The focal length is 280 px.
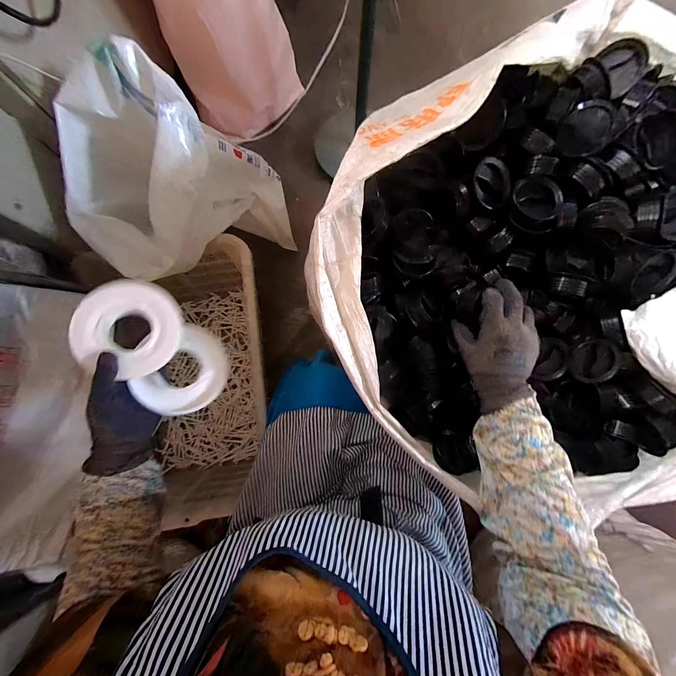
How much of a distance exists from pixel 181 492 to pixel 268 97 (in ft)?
4.008

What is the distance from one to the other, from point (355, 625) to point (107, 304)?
45.3 centimetres

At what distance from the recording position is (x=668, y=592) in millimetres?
441

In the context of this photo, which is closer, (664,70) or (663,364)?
(663,364)

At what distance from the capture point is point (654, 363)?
0.380 m

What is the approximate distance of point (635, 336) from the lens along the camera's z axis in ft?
1.278

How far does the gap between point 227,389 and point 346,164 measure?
729 millimetres

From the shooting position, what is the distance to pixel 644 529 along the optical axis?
64.4 centimetres

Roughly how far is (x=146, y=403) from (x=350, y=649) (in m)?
0.372

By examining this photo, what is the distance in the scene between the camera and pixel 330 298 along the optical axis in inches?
13.97

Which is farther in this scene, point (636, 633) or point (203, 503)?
point (203, 503)

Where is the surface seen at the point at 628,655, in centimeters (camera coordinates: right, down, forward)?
(22.5, 24.6, 22.0)

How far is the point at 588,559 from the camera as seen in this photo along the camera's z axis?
10.83 inches

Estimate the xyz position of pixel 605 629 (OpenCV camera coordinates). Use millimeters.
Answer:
(220, 239, 233)

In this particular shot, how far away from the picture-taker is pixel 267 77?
0.901 meters

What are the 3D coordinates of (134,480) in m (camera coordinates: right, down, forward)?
(-0.261, 0.182, 0.363)

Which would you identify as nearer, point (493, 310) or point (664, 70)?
point (493, 310)

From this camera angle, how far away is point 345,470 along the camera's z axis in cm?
46.4

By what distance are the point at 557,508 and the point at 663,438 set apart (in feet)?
0.757

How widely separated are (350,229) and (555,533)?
40.8 centimetres

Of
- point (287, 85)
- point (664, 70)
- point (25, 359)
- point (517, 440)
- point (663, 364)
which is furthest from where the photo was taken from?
point (287, 85)

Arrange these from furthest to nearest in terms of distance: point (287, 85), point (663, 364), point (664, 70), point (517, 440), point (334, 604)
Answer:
1. point (287, 85)
2. point (664, 70)
3. point (663, 364)
4. point (517, 440)
5. point (334, 604)

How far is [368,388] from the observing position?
0.376 m
